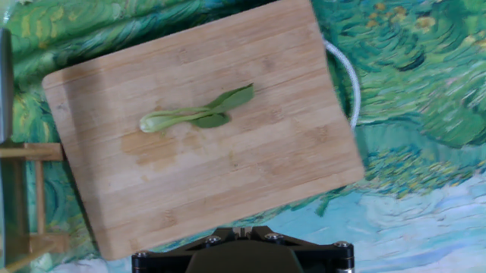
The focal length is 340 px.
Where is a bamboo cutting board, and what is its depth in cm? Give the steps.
Location: (169, 185)
Endpoints: (72, 170), (332, 85)
Size in the image = √((332 − 72)² + (170 − 85)²) = 274 px
True size ≈ 28.7 cm
Depth = focal length × true size ÷ size in the image = 340 × 28.7 ÷ 274 = 35.6 cm
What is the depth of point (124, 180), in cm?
36.0
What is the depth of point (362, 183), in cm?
37.8
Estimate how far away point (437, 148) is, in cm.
37.9
